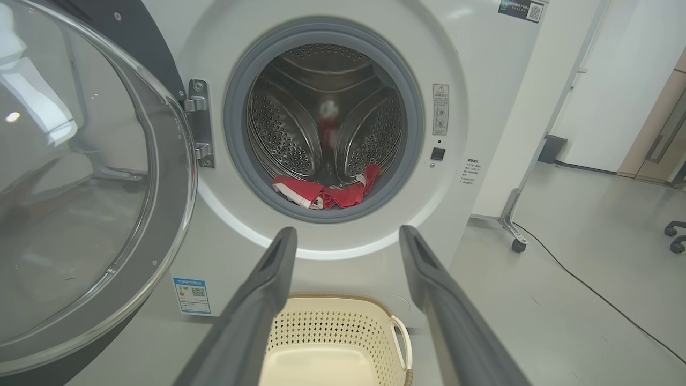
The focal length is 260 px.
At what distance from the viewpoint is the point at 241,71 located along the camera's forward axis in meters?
0.378

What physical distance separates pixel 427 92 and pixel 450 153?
108 mm

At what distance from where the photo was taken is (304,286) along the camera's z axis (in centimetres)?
54.2

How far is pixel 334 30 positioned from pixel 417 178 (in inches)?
10.33

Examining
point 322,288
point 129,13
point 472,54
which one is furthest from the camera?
point 322,288

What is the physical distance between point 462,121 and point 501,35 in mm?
124

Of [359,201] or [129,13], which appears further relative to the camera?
[359,201]

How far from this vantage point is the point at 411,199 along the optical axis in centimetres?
46.7

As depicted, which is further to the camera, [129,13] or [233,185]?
[233,185]

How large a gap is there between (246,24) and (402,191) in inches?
13.68

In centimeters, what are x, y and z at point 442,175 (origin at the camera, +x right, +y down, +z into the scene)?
(17.0, -1.9, 44.9)

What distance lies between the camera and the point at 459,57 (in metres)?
0.364

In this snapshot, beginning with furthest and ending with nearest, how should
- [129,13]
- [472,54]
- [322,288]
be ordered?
[322,288] → [472,54] → [129,13]

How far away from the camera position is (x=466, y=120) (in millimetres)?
406

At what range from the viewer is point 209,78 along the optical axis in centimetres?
38.0

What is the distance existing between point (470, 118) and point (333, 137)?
39.9 cm

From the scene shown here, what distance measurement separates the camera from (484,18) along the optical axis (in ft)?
1.111

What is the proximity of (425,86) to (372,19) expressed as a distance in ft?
0.391

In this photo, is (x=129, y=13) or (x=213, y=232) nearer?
(x=129, y=13)

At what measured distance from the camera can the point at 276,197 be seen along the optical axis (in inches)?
18.30

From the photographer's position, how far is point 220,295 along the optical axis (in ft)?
1.746

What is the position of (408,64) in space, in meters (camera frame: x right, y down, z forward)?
(0.094, -0.176, 0.375)

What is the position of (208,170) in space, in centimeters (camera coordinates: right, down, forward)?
(-22.3, -2.6, 43.1)
